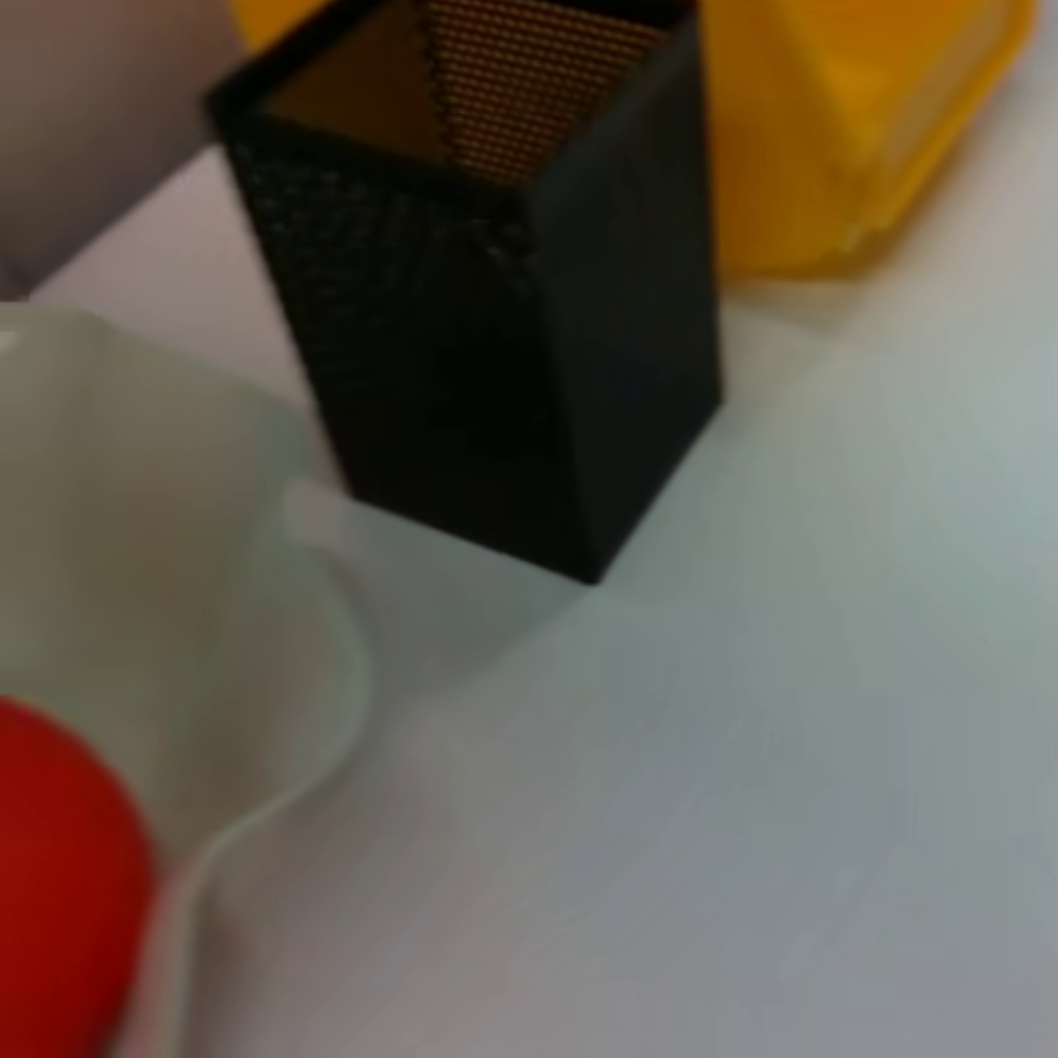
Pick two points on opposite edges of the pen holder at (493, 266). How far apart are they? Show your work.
Physical size ≈ 9.5 cm
Opposite edges: (276, 288), (714, 264)
Size in pixels = √((714 - 276)² + (288 - 264)²) = 439 px
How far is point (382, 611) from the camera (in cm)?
31.2
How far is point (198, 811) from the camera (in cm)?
27.2
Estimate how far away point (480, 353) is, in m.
0.271
